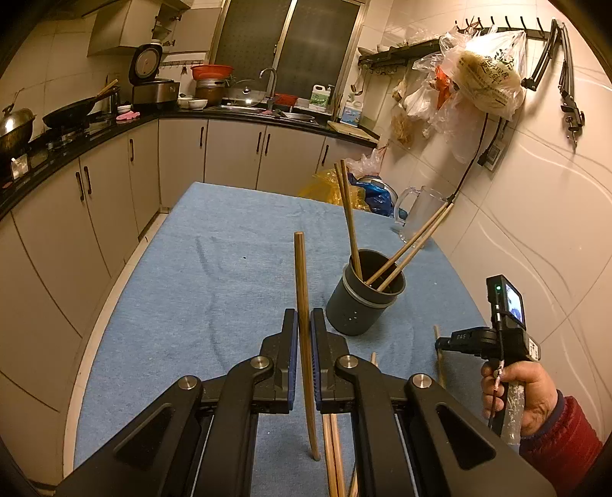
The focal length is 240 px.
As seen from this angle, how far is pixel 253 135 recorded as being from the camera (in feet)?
4.152

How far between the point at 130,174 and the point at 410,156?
1.466 m

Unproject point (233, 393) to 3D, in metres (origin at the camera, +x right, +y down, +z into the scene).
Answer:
(-0.022, 0.042, 0.061)

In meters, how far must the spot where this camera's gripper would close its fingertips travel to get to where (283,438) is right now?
0.172

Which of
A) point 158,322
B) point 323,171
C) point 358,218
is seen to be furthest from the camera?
point 323,171

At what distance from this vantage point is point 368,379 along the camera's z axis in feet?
0.219

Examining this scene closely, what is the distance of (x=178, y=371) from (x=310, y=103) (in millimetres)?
1977

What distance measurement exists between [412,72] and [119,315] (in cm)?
147.9

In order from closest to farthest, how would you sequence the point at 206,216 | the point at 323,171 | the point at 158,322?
the point at 158,322 < the point at 206,216 < the point at 323,171

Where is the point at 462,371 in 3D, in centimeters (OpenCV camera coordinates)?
(27.1, 19.9, 30.0)

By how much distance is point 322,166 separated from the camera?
4.700 ft

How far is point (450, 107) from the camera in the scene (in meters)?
0.526

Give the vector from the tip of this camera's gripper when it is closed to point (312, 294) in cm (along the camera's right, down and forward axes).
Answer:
(1.4, 2.7, 23.6)

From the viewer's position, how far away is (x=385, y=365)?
29.3 cm

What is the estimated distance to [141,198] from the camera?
1181mm

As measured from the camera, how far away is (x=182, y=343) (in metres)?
0.246

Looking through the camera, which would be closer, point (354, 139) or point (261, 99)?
point (354, 139)

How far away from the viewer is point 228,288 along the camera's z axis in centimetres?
33.3

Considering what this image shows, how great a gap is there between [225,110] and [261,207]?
114.1 centimetres

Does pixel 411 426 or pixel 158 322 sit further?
pixel 158 322

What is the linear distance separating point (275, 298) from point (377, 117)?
148.7 centimetres

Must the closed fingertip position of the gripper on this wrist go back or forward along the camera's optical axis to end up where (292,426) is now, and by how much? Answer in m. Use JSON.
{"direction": "forward", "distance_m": 0.075}

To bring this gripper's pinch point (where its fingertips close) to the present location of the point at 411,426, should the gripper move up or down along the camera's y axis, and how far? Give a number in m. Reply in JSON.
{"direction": "down", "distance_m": 0.018}

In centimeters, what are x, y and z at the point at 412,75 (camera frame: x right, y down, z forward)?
(57.5, -95.4, 87.5)

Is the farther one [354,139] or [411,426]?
[354,139]

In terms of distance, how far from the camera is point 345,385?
0.222ft

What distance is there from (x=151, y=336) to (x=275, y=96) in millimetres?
1866
